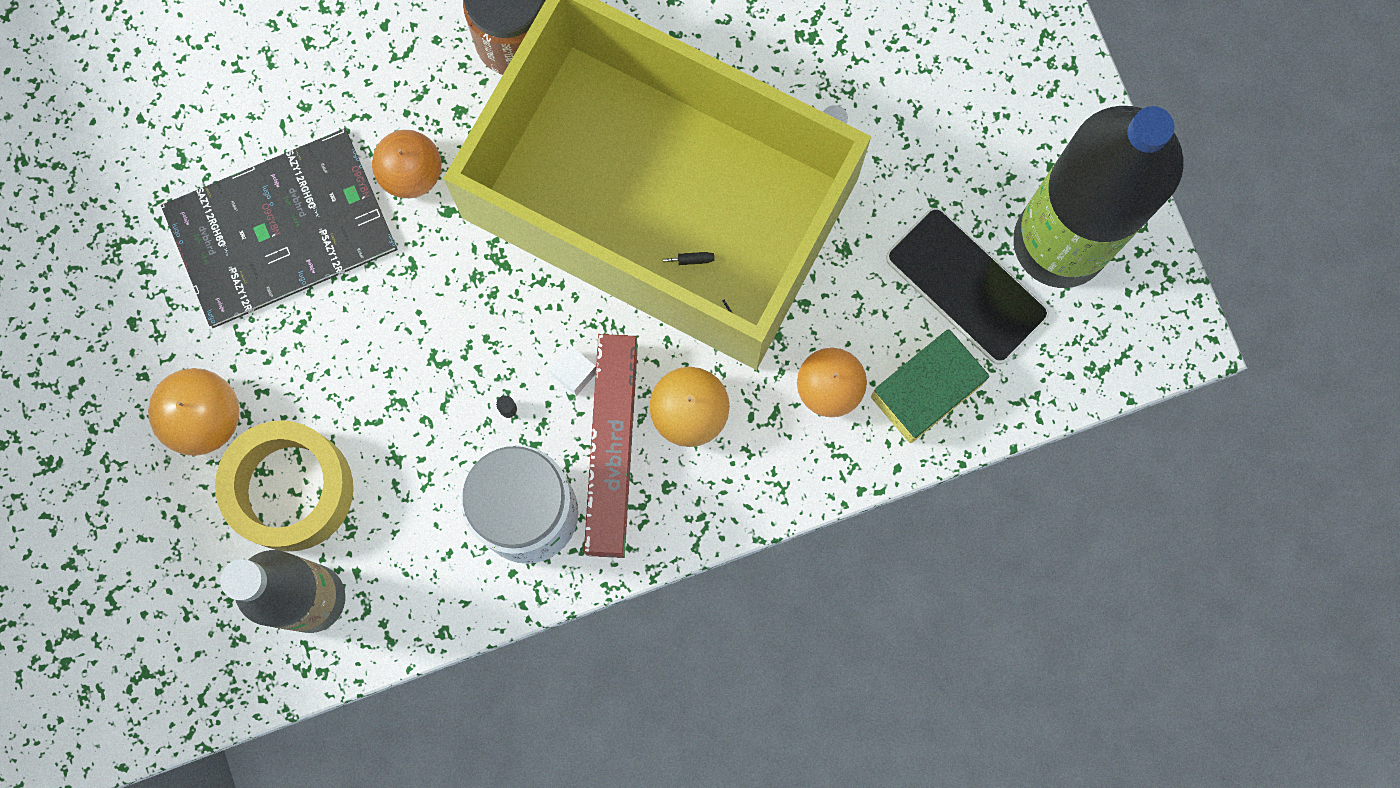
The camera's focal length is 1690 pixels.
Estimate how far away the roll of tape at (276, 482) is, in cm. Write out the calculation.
Physical size ≈ 11.6 cm
Opposite edges: (223, 455), (345, 517)
Size in pixels = √((345 − 223)² + (517 − 455)²) = 137 px
Distance = focal length × physical size ÷ size in pixels = 1690 × 11.6 ÷ 137 = 143.1 cm
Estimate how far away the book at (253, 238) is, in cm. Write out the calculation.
Physical size ≈ 17.8 cm
Opposite edges: (186, 266), (371, 189)
Size in pixels = √((371 − 186)² + (266 − 189)²) = 200 px
Distance = focal length × physical size ÷ size in pixels = 1690 × 17.8 ÷ 200 = 150.4 cm
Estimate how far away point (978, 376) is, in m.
1.466
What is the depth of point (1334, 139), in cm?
246.5
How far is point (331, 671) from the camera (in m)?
1.458
